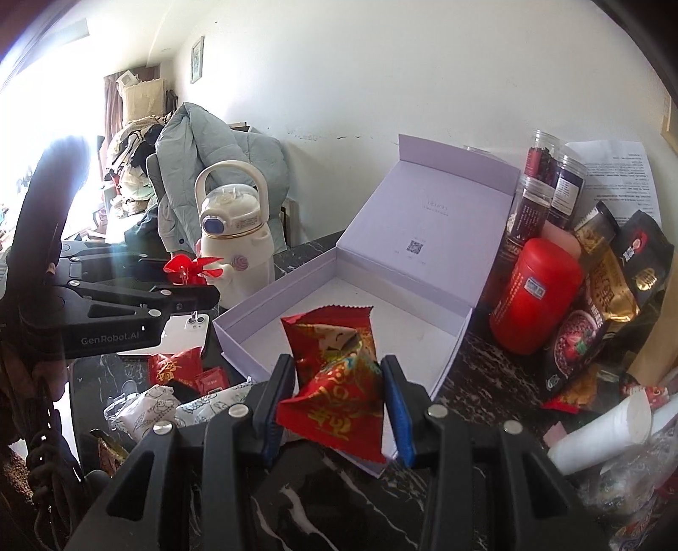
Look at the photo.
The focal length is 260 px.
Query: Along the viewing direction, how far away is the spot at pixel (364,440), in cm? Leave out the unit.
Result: 9.0
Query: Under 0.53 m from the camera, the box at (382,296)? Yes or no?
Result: yes
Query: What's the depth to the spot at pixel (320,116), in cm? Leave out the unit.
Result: 70.4
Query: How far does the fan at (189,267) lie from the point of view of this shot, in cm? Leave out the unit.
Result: 17.1
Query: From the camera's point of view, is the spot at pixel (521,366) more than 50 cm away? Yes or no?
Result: no
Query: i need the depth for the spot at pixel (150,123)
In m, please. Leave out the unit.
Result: 1.539
